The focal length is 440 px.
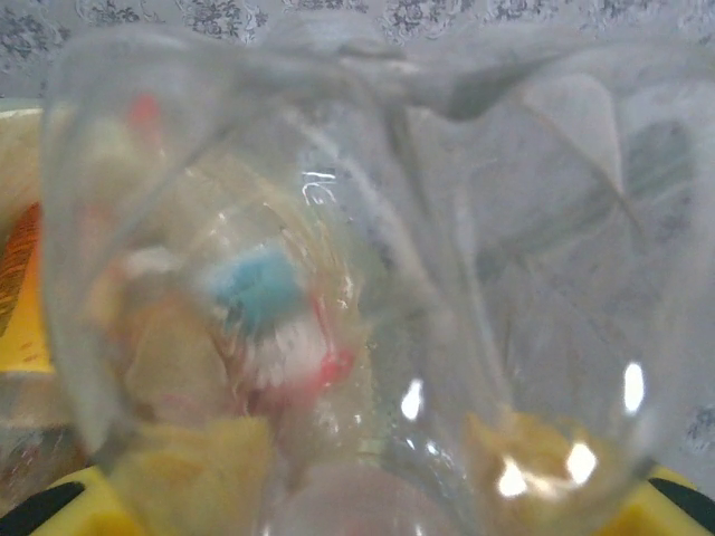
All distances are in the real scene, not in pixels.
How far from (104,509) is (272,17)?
40.2cm

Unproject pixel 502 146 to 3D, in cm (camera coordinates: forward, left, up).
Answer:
(26.5, -8.7, 7.4)

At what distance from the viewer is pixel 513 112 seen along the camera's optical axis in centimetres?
27.1

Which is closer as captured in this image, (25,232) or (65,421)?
(65,421)

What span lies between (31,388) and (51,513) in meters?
0.182

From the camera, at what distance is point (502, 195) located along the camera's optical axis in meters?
0.256

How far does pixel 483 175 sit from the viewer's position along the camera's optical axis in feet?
0.851

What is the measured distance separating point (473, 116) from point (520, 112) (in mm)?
29

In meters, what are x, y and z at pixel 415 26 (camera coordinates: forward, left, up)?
(0.378, -0.049, 0.212)

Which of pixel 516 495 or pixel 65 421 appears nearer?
pixel 516 495

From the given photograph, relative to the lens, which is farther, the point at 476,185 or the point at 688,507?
the point at 476,185

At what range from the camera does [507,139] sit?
267 mm

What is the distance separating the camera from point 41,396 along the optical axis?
0.203 meters

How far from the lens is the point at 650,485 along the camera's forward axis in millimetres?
63

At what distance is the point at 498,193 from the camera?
0.840ft

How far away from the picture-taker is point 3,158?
212 mm

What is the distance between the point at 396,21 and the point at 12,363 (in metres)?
0.366

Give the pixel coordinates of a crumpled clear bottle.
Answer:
(334,258)
